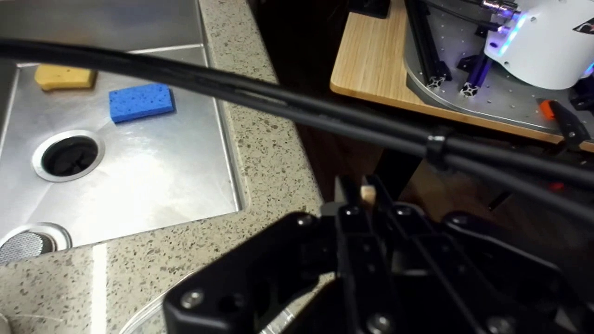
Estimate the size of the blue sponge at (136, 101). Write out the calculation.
Actual size ≈ 11.2 cm
Opposite edges: (110, 107), (170, 95)
Size in pixels = √((170 - 110)² + (107 - 95)²) = 61 px
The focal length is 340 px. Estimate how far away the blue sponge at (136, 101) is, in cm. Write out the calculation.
Depth = focal length × actual size / size in pixels = 340 × 11.2 / 61 = 62.4 cm
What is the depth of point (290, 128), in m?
0.47
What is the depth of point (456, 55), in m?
0.65
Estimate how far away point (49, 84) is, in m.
0.66
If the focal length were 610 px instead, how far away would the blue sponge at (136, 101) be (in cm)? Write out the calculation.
Depth = focal length × actual size / size in pixels = 610 × 11.2 / 61 = 112.0 cm
